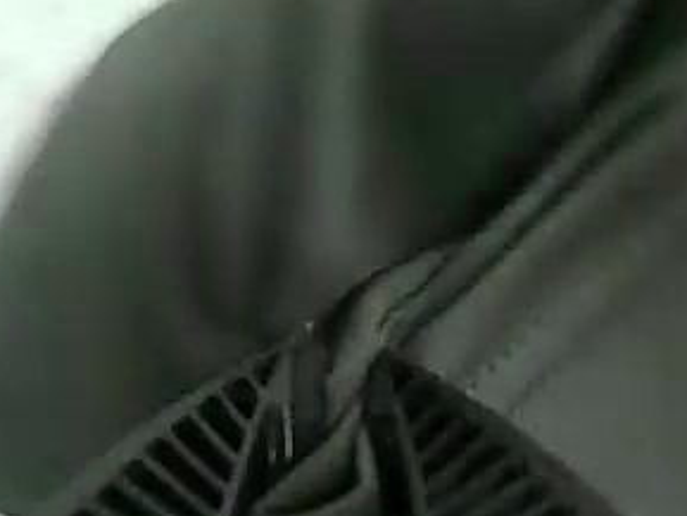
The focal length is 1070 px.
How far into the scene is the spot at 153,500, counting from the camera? 10.3 cm.
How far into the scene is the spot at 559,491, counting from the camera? 10.3 cm.
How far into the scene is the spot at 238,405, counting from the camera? 12.3 cm.
